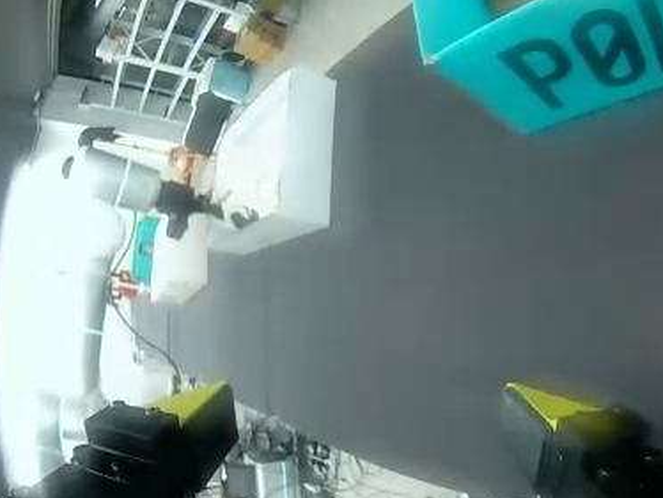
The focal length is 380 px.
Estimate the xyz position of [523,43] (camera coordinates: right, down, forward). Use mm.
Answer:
(134, -150, 214)

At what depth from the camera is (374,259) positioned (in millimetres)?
517

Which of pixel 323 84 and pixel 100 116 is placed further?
pixel 100 116

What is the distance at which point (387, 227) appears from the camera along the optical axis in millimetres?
503

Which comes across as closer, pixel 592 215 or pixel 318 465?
pixel 592 215

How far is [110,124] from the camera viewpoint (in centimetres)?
408.9

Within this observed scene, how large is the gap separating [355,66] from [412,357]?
1.658ft

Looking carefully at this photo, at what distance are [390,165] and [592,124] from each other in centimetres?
28.5

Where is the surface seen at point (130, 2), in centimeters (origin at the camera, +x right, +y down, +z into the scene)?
(-242.5, -281.1, 318.0)

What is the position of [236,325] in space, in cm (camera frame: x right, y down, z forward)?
(-24.6, 19.3, 92.7)

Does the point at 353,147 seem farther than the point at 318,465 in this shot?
No

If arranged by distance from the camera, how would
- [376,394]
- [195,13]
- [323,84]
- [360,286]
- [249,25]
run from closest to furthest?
[376,394] < [360,286] < [323,84] < [249,25] < [195,13]

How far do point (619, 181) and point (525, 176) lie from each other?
10.2 cm

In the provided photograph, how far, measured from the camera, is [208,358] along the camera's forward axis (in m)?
1.11

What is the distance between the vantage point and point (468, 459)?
1.131ft

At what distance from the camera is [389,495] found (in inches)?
55.14

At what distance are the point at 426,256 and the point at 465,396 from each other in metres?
0.17

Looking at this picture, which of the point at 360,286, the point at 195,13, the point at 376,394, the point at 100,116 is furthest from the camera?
the point at 100,116

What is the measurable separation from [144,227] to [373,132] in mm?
1642

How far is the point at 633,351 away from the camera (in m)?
0.23

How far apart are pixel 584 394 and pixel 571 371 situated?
25 millimetres

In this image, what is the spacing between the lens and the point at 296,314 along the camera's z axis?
0.68 m

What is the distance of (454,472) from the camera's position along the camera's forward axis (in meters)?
0.35
